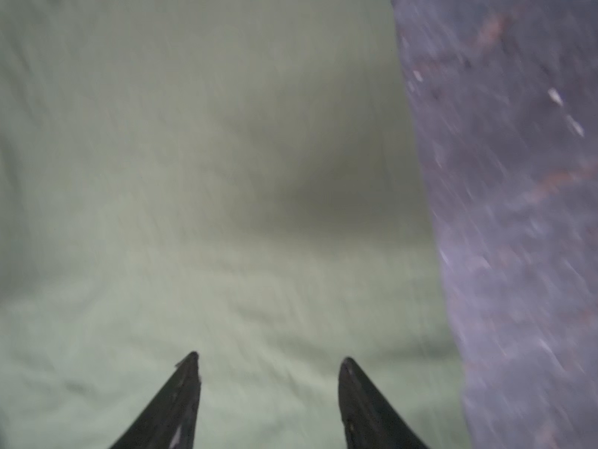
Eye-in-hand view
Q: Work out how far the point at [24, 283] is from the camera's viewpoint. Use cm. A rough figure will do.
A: approximately 18 centimeters
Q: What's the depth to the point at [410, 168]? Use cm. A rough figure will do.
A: approximately 18 centimeters
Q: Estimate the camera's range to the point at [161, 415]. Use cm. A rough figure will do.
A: approximately 6 centimeters
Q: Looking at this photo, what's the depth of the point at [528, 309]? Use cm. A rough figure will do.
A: approximately 19 centimeters
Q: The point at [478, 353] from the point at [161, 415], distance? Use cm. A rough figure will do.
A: approximately 21 centimeters
